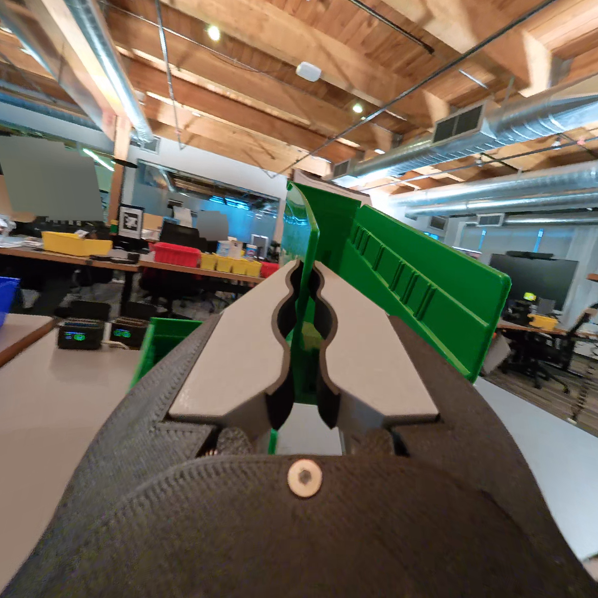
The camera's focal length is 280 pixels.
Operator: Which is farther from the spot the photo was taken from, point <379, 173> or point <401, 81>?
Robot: point <379, 173>
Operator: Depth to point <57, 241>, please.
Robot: ~165 cm
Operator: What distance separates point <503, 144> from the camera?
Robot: ~289 cm
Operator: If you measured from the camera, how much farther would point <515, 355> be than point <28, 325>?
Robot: ~325 cm
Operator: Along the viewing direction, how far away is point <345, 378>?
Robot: ~7 cm
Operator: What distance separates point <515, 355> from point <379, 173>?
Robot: ~355 cm
